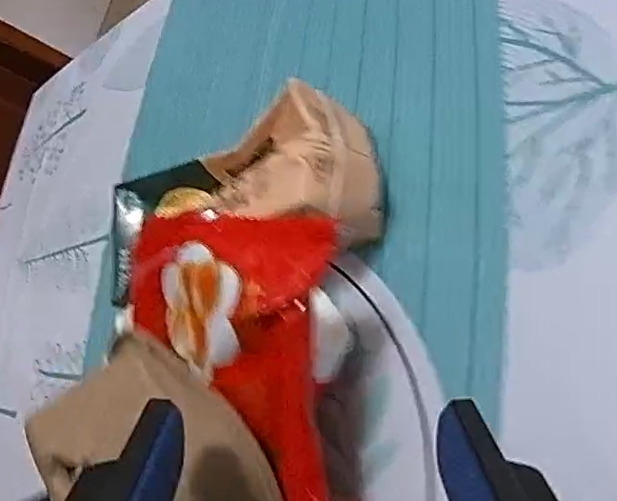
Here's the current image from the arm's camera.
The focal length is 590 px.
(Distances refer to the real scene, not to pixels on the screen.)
Operator: distance from the point at (534, 487) to the point at (207, 296)?
Robot: 9.0 centimeters
Operator: From this vantage point, how far off is the point at (534, 487)?
Robot: 8.5 centimeters
Operator: depth from camera for the point at (207, 296)
Robot: 14.4 centimeters
Operator: Report the point-to-point distance between the point at (435, 487) and the point at (288, 2).
Robot: 22.5 centimeters
Operator: Checking: how far is the point at (204, 435) from my camera right now?
Robot: 12.6 centimeters
Operator: Are the camera and the point at (288, 2) more than 50 centimeters apart? Return a boolean.
Robot: false
